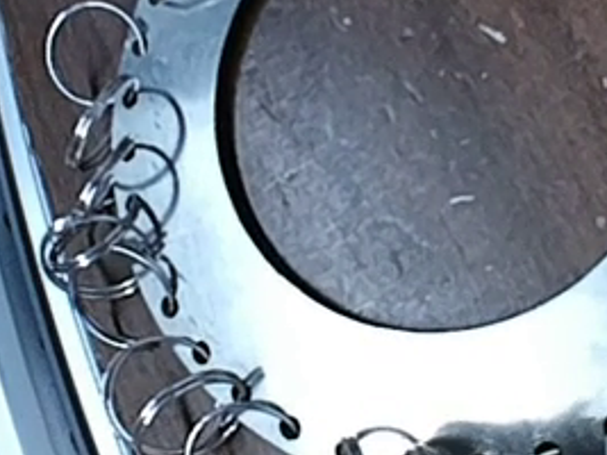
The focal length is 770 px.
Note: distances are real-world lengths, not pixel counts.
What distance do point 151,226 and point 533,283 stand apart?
0.245ft

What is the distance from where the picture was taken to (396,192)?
13.1cm

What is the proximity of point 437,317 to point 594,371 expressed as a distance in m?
0.028

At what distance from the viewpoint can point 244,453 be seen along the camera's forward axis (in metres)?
0.141

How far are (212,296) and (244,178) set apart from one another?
0.076 ft

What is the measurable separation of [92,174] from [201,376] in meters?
0.053

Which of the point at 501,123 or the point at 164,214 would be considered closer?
the point at 501,123

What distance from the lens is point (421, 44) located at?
0.433 feet

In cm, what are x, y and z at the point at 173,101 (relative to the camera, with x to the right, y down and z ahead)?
(-2.6, -2.5, 15.3)

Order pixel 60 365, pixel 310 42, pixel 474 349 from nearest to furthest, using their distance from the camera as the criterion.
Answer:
pixel 474 349 → pixel 310 42 → pixel 60 365

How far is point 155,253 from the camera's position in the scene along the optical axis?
0.151 meters

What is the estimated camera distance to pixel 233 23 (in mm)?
149

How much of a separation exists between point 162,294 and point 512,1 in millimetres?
85

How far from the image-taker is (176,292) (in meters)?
0.148

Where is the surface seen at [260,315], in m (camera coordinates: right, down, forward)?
(-0.008, 0.016, 0.139)

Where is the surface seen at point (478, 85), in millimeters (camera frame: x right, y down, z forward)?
(30, -24, 126)

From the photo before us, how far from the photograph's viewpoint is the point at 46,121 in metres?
0.174

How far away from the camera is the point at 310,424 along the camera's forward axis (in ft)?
0.433

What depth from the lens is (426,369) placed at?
0.124m

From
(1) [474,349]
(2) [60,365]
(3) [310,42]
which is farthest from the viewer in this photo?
(2) [60,365]

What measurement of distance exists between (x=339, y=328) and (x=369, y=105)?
0.130ft

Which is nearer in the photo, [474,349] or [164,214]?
[474,349]

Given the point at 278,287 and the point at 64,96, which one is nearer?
the point at 278,287
